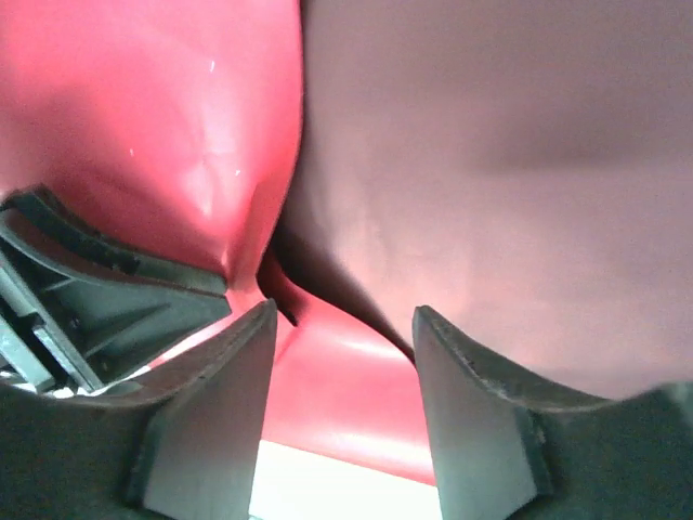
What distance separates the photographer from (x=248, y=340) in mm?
109

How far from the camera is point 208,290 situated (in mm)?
277

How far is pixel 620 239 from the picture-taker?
167 mm

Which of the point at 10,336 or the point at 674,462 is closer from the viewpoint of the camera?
the point at 674,462

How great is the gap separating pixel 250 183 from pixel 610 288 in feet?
0.60

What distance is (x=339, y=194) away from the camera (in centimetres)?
21.6

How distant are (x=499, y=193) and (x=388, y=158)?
52mm

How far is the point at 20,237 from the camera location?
0.19m

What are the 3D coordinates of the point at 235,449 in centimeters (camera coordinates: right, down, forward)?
(-2.6, 4.4, 9.8)

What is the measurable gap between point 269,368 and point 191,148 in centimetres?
16.0

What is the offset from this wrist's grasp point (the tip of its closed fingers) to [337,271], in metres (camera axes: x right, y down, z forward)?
(-0.005, -0.012, 0.088)

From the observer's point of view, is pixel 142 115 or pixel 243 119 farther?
pixel 142 115

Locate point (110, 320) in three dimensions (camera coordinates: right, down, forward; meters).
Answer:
(-0.125, 0.032, 0.222)

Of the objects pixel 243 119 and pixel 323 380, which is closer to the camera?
pixel 243 119

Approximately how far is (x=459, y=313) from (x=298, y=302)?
9.4 centimetres

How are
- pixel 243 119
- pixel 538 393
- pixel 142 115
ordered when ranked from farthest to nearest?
pixel 142 115, pixel 243 119, pixel 538 393

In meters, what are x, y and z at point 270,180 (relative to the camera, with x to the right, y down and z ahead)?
(-0.042, -0.041, 0.226)

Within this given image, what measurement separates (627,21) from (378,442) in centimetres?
25.7

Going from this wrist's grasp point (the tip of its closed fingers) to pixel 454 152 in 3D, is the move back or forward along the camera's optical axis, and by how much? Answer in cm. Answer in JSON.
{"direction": "forward", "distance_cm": 3.2}

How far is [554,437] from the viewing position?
48 millimetres

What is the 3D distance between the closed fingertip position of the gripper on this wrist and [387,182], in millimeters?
78

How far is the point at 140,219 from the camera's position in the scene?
0.27m

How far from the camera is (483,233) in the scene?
19.1cm

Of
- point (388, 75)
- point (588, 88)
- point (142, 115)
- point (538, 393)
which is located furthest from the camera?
point (142, 115)

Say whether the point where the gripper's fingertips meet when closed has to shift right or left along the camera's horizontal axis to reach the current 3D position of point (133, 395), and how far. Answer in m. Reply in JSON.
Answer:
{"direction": "left", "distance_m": 0.033}

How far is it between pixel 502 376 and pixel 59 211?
0.25 metres

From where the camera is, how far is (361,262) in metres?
0.23
